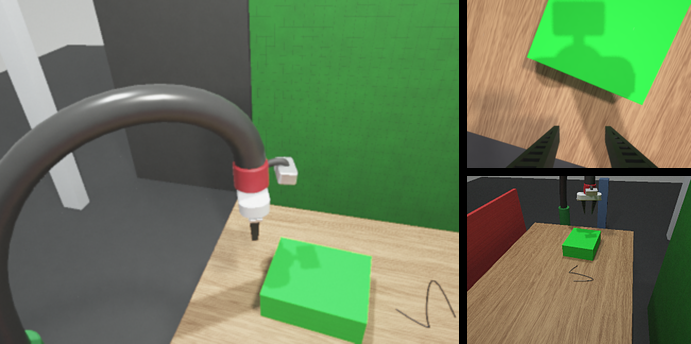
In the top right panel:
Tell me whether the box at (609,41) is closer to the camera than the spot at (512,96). Yes
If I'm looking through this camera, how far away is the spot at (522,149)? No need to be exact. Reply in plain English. The depth is 107 cm.
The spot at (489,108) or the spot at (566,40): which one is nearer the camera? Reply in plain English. The spot at (566,40) is closer to the camera.
